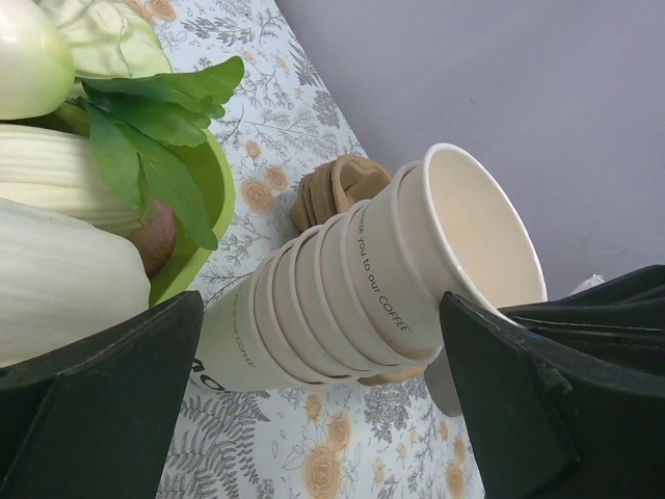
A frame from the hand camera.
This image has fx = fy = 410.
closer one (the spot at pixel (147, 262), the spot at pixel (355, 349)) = the spot at pixel (355, 349)
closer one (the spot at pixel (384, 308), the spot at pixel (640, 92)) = the spot at pixel (384, 308)
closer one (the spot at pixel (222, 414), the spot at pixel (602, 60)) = the spot at pixel (222, 414)
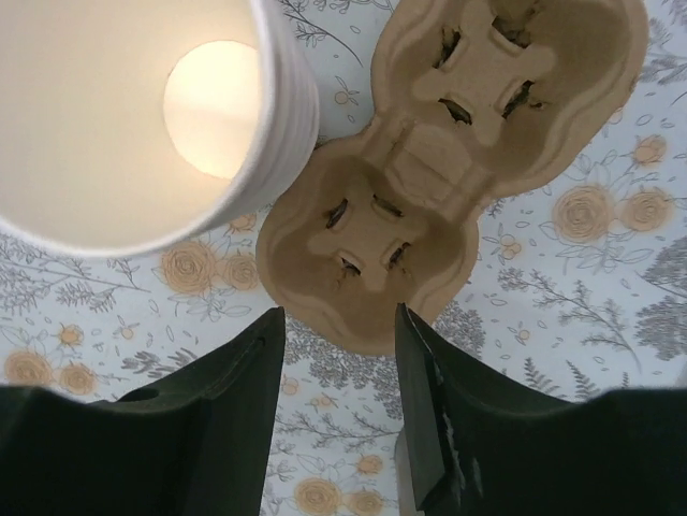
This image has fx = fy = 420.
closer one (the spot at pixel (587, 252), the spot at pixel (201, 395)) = the spot at pixel (201, 395)
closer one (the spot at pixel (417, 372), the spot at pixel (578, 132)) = the spot at pixel (417, 372)
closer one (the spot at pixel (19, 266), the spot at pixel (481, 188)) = the spot at pixel (481, 188)
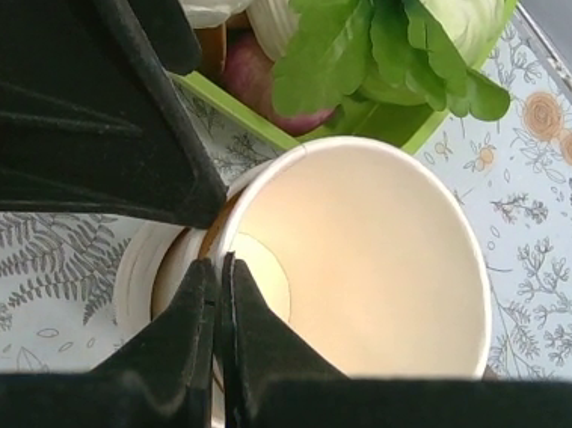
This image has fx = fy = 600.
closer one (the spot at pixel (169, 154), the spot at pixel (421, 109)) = the spot at pixel (169, 154)
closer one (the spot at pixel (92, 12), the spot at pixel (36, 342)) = the spot at pixel (92, 12)
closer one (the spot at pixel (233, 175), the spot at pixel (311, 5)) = the spot at pixel (311, 5)
